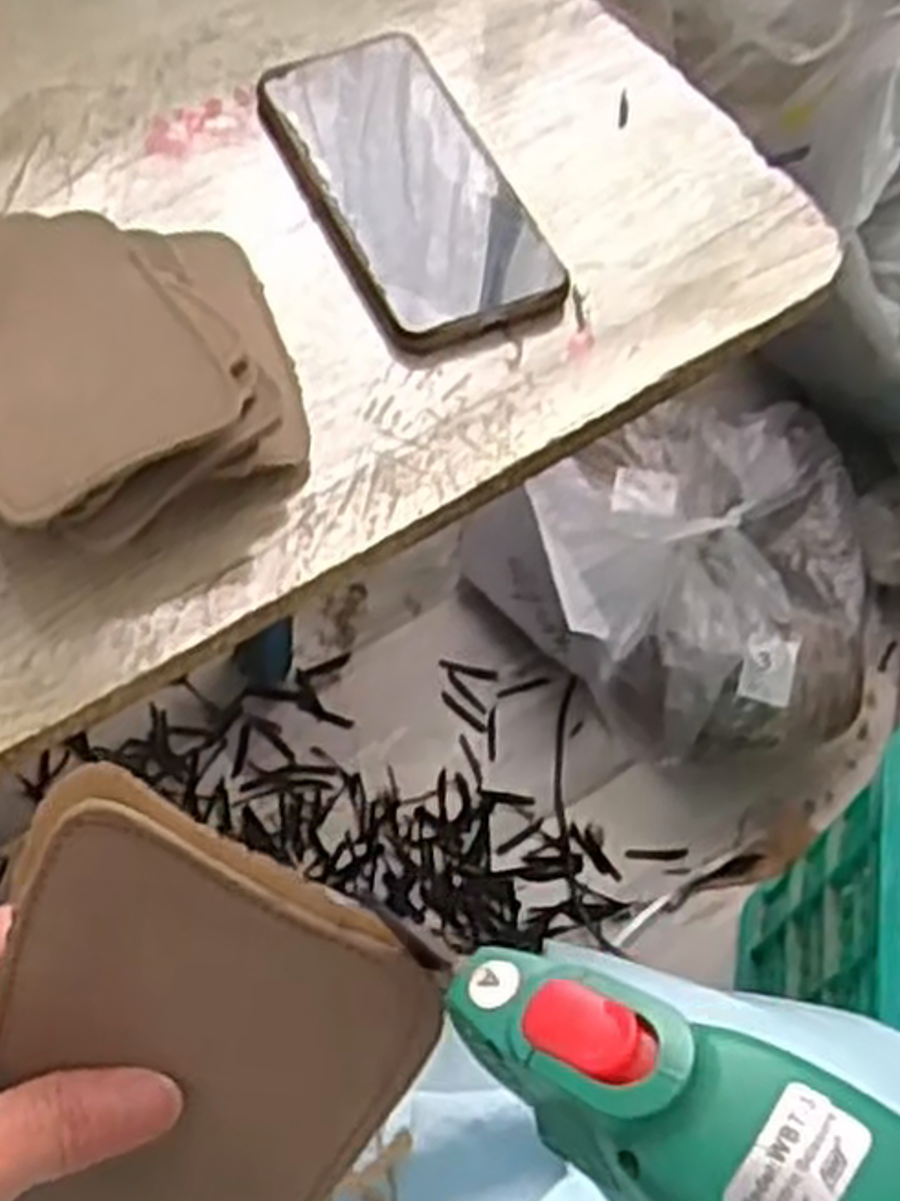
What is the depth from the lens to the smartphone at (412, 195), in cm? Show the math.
Edges: (322, 54), (492, 331)
True size parallel to the image plane ≈ 13.4 cm
Apparent size = √((492 − 322)² + (331 − 54)²) = 325 px
Focal length ≈ 1340 px
Depth = focal length × true size ÷ apparent size = 1340 × 13.4 ÷ 325 = 55.2 cm
